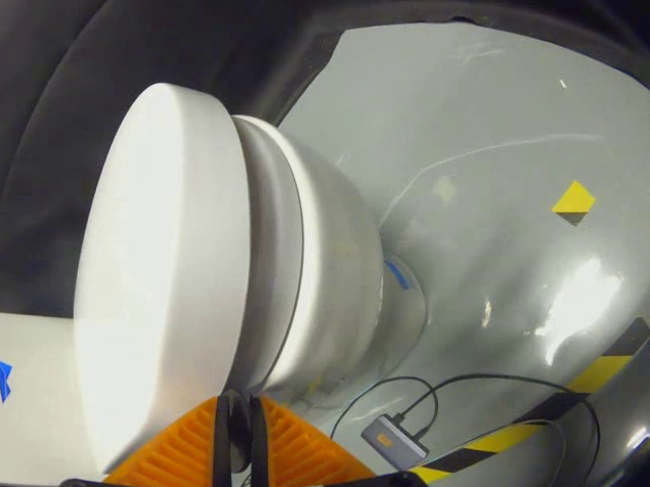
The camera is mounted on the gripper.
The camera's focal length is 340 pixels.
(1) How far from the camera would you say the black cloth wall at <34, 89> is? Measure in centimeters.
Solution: Maybe 42.4cm.
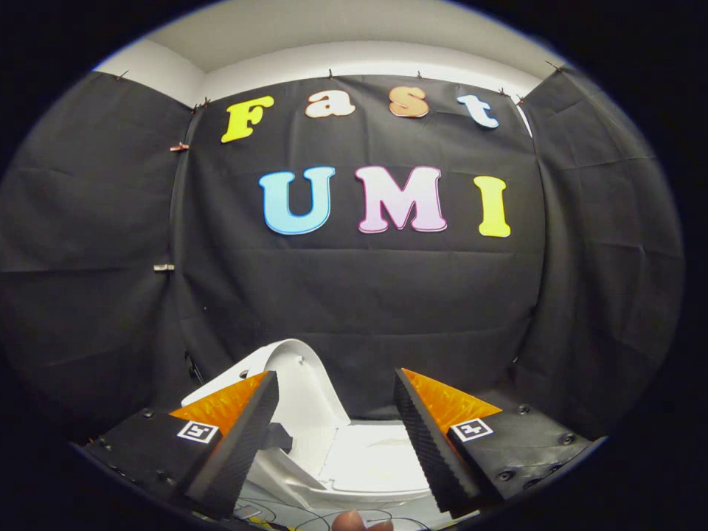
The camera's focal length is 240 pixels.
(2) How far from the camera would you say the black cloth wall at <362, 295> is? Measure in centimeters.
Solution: Maybe 94.9cm.
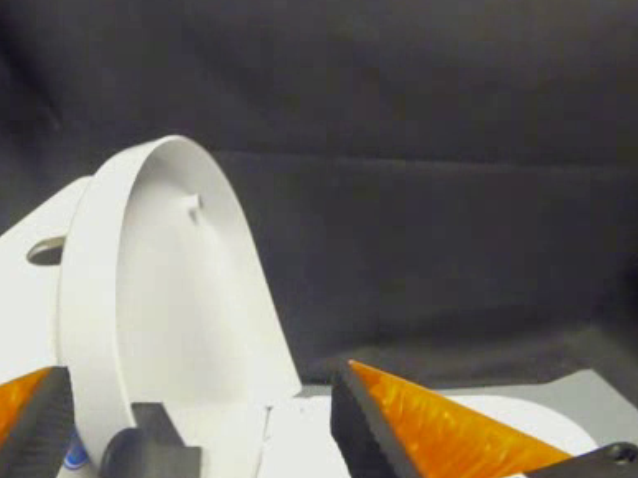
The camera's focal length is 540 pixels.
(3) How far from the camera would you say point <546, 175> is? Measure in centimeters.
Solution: Maybe 94.9cm.
